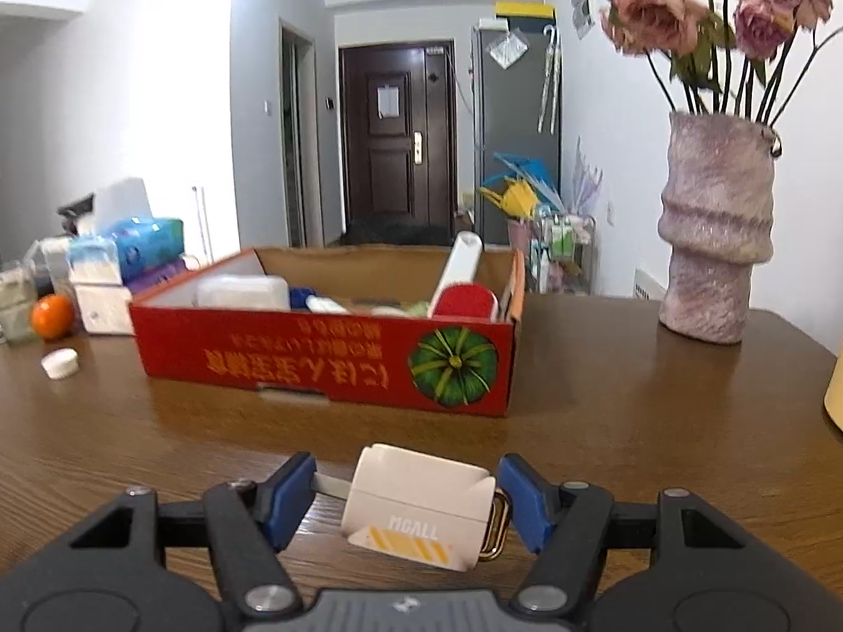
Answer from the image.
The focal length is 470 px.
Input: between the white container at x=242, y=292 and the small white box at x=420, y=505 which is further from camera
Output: white container
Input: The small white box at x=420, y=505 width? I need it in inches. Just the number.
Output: 1.5
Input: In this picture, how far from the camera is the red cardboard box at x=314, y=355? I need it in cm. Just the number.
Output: 32.4
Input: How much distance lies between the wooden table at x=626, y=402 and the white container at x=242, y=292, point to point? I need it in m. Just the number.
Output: 0.343
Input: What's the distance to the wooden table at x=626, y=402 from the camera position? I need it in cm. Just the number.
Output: 32.5
